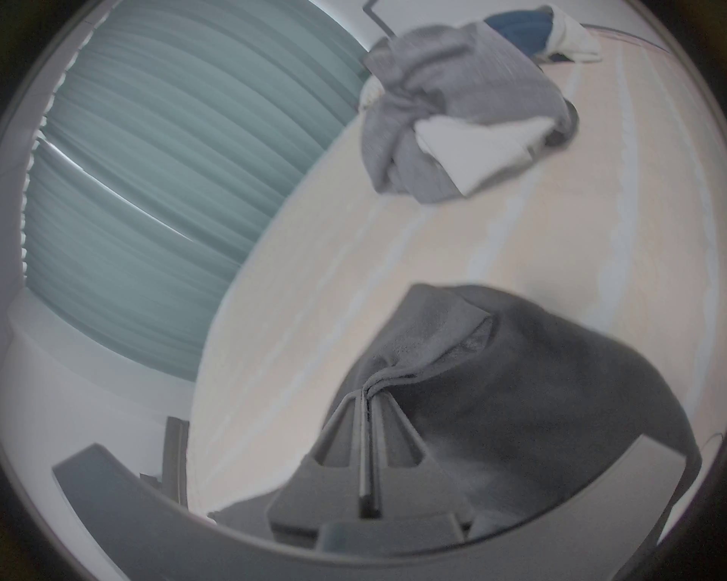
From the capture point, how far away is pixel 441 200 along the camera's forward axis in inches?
5.99

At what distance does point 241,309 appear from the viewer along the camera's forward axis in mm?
515

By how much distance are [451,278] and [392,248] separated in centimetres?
6.9

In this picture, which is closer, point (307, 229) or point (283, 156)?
point (307, 229)

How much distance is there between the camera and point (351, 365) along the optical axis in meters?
0.150

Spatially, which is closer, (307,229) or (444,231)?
(444,231)

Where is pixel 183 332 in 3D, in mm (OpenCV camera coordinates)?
(-1593, 369, 1350)

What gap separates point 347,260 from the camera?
0.721 ft

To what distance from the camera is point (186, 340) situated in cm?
140.5

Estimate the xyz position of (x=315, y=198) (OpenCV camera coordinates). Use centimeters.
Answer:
(-11.8, -23.2, 45.6)

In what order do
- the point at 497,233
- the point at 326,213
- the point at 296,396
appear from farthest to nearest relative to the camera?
the point at 326,213
the point at 296,396
the point at 497,233

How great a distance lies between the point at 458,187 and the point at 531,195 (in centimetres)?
5.4

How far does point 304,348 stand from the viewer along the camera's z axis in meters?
0.205

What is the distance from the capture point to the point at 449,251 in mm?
133

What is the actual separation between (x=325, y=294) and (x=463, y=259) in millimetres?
150

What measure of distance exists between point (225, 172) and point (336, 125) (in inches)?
29.25

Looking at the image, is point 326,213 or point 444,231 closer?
point 444,231

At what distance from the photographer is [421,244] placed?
0.154 metres

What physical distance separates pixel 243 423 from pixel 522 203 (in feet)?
1.370

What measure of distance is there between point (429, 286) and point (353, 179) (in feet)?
0.940

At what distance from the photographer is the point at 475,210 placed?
0.427ft

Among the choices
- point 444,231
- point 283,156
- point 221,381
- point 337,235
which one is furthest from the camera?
point 283,156

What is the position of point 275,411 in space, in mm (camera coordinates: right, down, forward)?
(-102, 140, 194)
